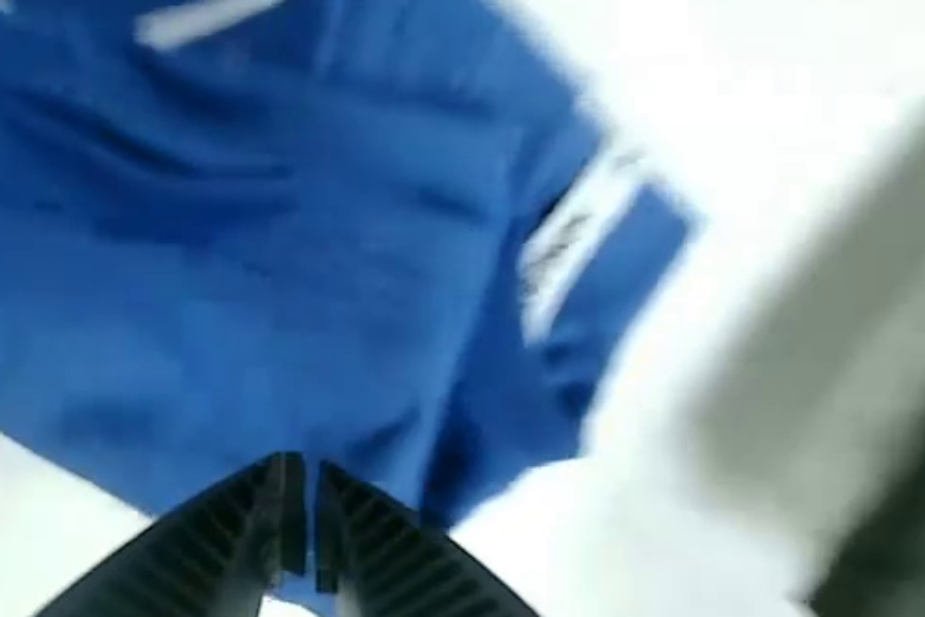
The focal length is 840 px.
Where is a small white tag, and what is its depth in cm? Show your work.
Position in the image: (556, 255)
Edge pixels: (522, 307), (631, 145)
Apparent size = √((631 − 522)² + (307 − 145)²) = 195 px
Physical size ≈ 3.9 cm
Distance from the camera = focal length × physical size ÷ apparent size = 840 × 3.9 ÷ 195 = 16.8 cm
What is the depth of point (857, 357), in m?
0.184
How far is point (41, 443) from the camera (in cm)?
16.9
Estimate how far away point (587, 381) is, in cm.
17.7
